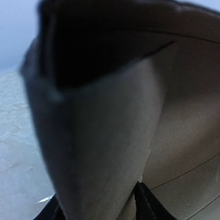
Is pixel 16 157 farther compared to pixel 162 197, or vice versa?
pixel 16 157

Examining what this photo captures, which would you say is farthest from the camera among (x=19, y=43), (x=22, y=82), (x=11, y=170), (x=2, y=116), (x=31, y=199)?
(x=19, y=43)

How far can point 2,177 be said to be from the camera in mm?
171

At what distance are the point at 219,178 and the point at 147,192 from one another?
0.196 metres

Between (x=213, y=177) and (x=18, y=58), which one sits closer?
(x=213, y=177)

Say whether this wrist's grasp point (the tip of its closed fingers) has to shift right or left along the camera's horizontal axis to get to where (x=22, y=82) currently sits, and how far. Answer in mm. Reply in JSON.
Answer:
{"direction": "left", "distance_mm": 217}

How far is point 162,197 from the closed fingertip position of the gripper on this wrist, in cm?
12.4

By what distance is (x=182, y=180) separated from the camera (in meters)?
0.195

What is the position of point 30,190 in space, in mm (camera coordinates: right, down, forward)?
(-98, 101, 167)

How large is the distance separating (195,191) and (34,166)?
0.739ft

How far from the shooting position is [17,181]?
0.173 m

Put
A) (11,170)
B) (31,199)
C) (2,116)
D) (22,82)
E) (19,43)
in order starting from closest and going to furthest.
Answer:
(31,199) < (11,170) < (2,116) < (22,82) < (19,43)

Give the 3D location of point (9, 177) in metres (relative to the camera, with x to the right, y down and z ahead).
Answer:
(-0.134, 0.091, 0.175)

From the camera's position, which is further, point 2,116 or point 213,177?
point 2,116

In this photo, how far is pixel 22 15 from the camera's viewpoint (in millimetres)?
380

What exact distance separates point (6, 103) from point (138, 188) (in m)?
0.321

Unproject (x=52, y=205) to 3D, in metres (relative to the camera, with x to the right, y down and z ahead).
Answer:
(-0.027, 0.046, 0.065)

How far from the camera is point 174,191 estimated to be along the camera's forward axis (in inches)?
7.17

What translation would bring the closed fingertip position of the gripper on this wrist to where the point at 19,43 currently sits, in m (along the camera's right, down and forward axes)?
(-0.275, -0.261, 0.328)

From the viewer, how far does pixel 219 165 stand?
0.213 m

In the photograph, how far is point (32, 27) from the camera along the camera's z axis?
42.1 cm

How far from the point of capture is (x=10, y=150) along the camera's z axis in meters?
0.209

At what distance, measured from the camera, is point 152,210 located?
2.48 inches

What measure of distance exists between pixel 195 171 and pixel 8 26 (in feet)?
1.868

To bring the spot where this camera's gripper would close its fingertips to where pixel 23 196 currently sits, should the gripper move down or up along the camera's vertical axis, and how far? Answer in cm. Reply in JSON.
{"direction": "down", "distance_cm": 5.6}

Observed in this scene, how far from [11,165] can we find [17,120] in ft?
0.323

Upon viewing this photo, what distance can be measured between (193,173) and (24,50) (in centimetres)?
54.2
